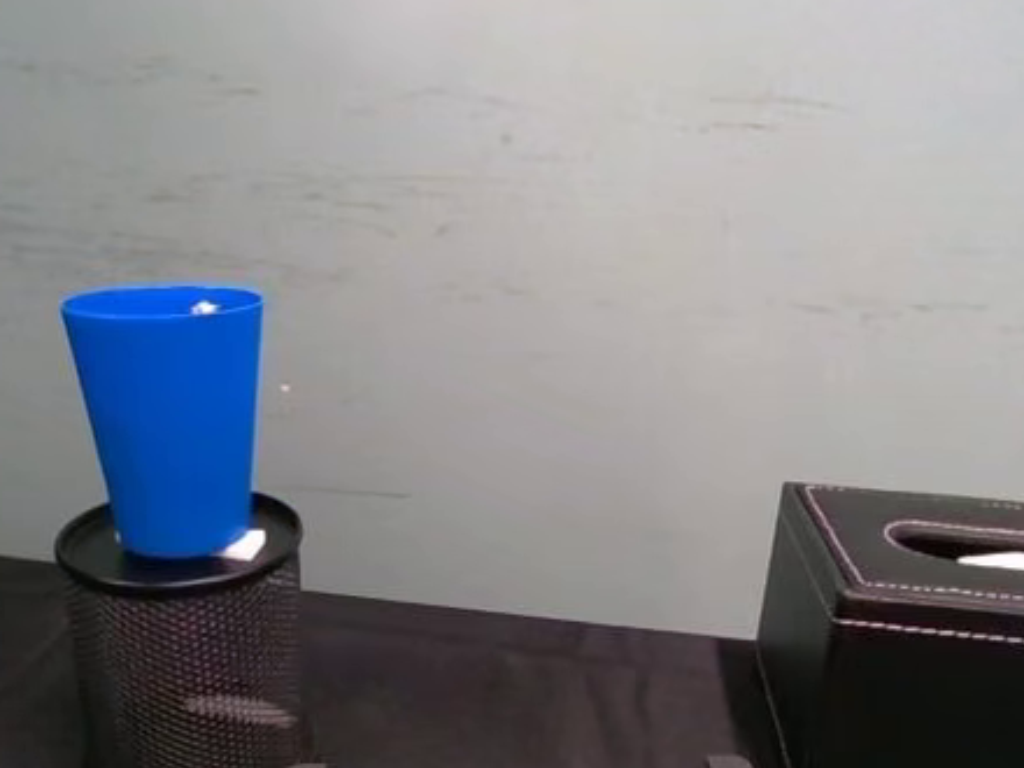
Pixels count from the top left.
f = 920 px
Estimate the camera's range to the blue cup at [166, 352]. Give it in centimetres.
26.6 centimetres.
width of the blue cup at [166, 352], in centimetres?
5.0 centimetres.
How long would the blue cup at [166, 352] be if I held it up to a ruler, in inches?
3.7 inches.
